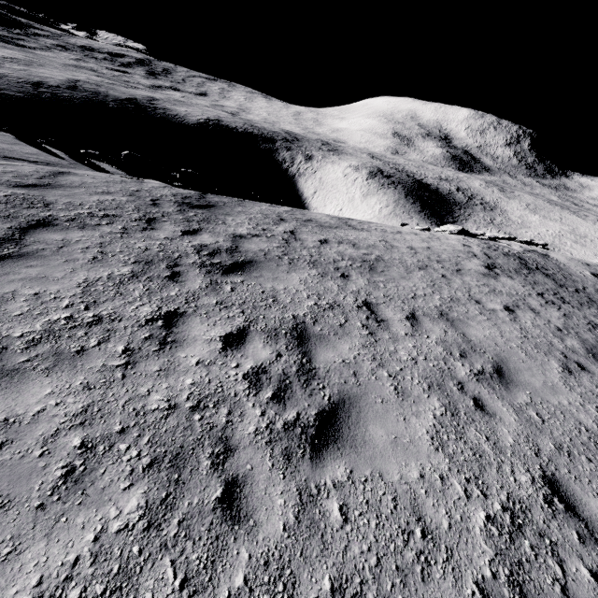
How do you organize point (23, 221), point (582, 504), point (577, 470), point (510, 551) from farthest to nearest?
1. point (23, 221)
2. point (577, 470)
3. point (582, 504)
4. point (510, 551)

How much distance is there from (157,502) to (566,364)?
8.44 meters

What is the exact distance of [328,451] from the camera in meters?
3.49

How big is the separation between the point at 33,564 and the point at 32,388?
5.67ft

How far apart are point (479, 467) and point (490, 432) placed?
78cm

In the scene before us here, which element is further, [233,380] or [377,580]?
[233,380]

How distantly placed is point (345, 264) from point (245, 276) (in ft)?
10.5

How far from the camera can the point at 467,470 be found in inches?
148

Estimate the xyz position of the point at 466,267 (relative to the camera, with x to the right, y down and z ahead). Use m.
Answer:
(6.38, -1.19, 11.37)

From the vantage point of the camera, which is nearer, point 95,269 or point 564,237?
point 95,269

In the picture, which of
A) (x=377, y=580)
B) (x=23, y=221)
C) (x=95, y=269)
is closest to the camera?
(x=377, y=580)

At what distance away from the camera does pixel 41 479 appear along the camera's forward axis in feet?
8.46

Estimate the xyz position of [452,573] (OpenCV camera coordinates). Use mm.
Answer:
(1430, 2551, 2781)

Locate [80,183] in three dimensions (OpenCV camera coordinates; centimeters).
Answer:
(-625, -331, 857)

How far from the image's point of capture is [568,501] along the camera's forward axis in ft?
12.3

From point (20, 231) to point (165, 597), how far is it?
6.59m

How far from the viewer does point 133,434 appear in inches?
122

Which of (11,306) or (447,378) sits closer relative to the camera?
(11,306)

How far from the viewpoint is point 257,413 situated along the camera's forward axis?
368 cm

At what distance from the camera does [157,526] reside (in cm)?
252

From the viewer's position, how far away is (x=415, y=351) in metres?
5.69

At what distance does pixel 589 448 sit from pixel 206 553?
5.73 m

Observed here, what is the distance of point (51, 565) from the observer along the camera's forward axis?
217 cm
